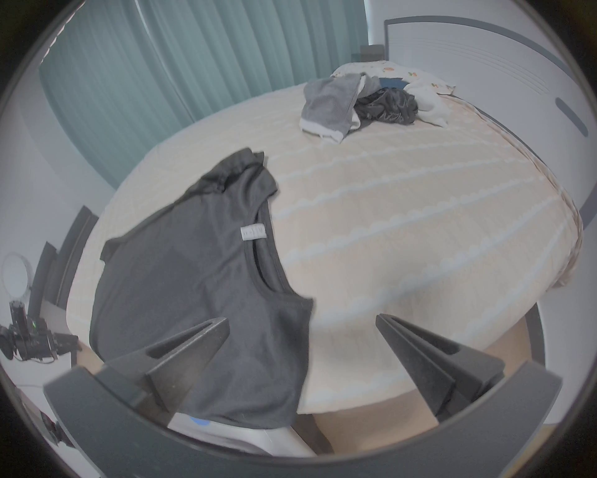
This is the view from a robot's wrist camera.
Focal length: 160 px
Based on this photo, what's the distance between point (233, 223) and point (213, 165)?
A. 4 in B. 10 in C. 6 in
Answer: B.
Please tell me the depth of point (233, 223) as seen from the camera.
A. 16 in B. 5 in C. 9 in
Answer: C.
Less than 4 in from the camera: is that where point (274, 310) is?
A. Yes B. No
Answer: B.
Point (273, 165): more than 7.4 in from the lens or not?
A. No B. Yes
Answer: B.
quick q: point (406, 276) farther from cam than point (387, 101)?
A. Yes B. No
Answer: B.
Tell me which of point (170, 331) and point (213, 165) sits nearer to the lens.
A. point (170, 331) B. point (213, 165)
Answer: A.
